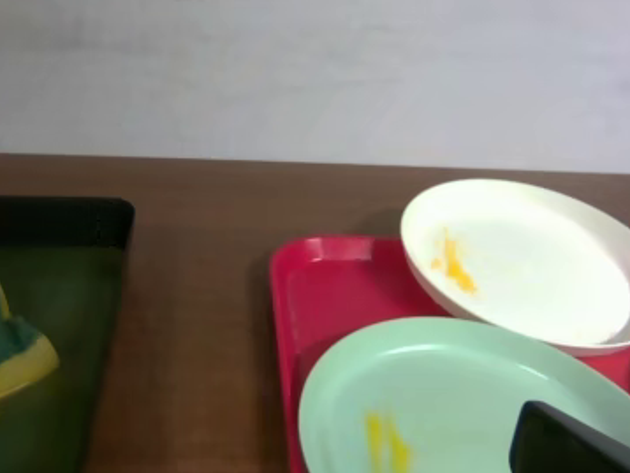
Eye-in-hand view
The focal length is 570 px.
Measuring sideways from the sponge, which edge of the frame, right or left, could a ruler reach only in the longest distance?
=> Right
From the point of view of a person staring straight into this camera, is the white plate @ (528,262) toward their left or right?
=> Left
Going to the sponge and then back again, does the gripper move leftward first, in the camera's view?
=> Yes
